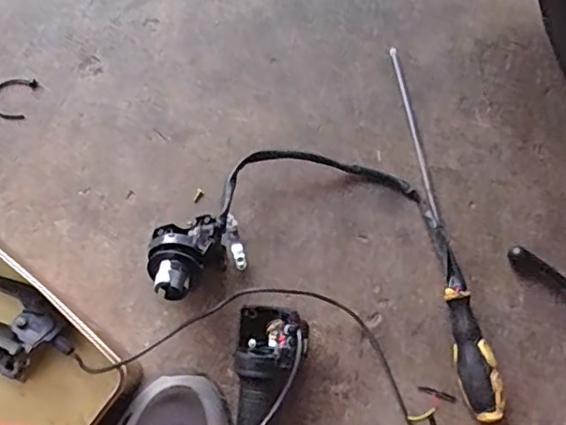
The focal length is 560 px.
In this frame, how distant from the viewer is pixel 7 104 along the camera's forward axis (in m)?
0.538

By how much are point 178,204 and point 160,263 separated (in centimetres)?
9.1

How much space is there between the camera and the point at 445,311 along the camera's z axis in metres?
0.501

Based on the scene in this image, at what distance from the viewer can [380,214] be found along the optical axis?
516 mm

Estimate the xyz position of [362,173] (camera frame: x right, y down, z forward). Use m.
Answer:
(0.073, -0.036, 0.521)

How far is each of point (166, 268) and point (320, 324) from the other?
14.8 cm

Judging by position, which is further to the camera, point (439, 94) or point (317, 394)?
point (439, 94)

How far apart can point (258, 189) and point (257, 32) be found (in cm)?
16.0

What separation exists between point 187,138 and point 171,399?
0.768 feet

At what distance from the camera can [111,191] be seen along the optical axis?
20.54 inches

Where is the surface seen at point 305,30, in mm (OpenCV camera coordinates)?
(22, -179, 553)

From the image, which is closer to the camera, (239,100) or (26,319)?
(26,319)

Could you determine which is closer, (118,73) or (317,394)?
(317,394)

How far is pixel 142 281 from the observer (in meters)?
0.506

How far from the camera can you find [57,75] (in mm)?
548

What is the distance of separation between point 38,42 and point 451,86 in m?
0.408

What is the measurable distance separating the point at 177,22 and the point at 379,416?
1.358 feet

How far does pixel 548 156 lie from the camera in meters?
0.531

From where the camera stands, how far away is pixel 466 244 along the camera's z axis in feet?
1.676

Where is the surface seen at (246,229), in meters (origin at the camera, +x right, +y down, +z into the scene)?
(-0.033, 0.015, 0.513)

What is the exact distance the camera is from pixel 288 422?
1.587 feet
